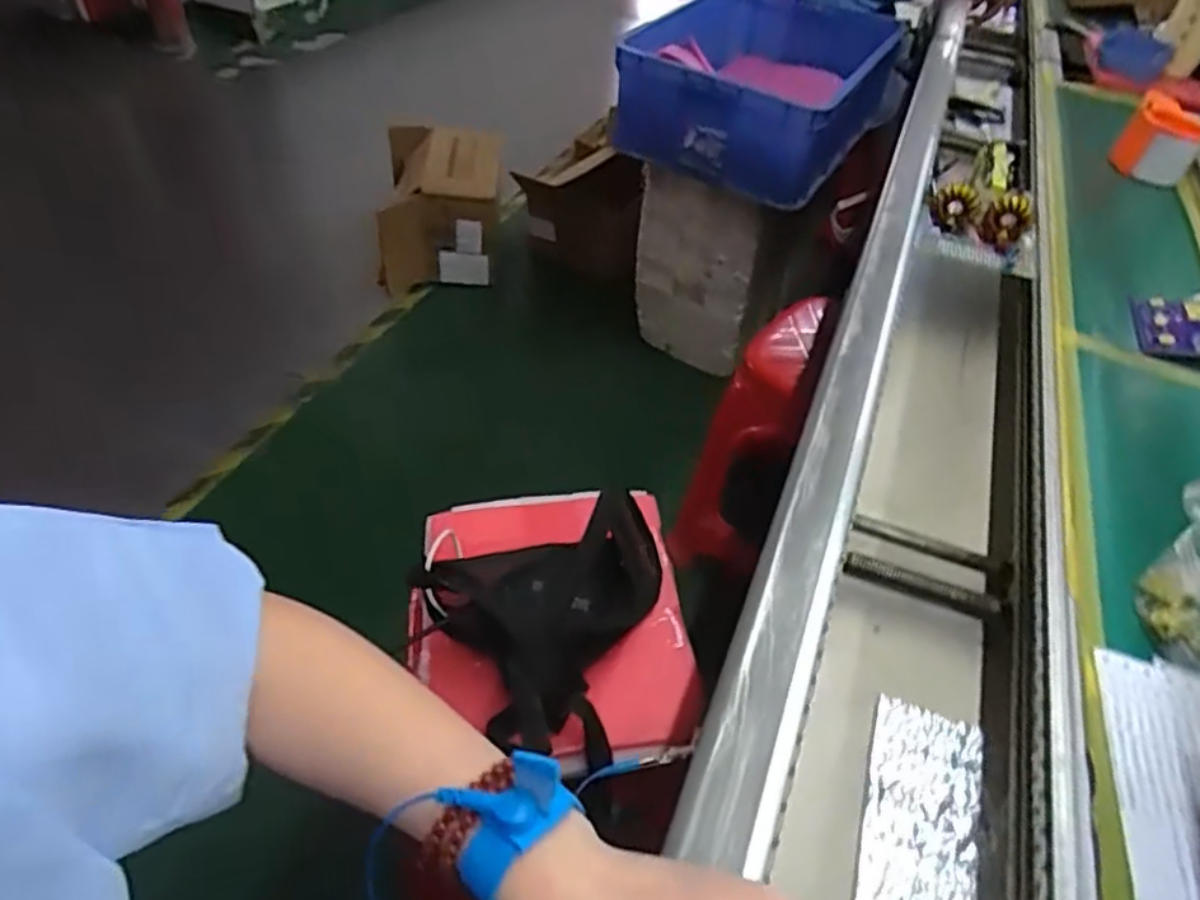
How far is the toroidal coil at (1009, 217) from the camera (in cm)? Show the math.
Edge pixels: (1006, 191), (1006, 250)
True size ~ 6.4 cm
Apparent size = 250 - 191 = 59 px
Focal length ~ 770 px
Depth = focal length * true size / apparent size = 770 * 6.4 / 59 = 83.5 cm
